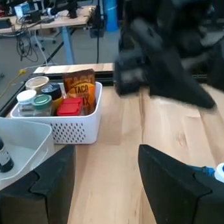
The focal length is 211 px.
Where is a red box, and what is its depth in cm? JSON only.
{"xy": [69, 106], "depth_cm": 45.4}
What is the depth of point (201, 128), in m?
0.47
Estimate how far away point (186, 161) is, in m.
0.40
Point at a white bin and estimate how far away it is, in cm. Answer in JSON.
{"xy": [68, 130], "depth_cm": 45.2}
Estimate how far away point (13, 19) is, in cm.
209.6
